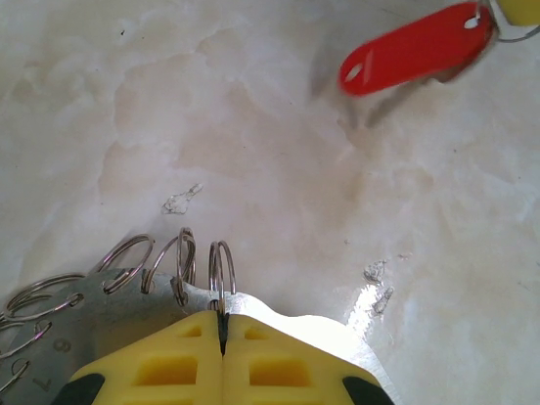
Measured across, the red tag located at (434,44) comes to 1.8 centimetres.
